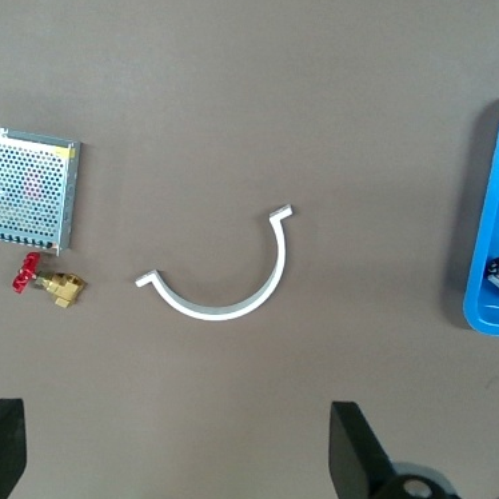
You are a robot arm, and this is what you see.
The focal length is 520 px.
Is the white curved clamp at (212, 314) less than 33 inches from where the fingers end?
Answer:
yes
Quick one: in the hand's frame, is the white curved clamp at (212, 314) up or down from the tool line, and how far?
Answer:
2.8 inches down
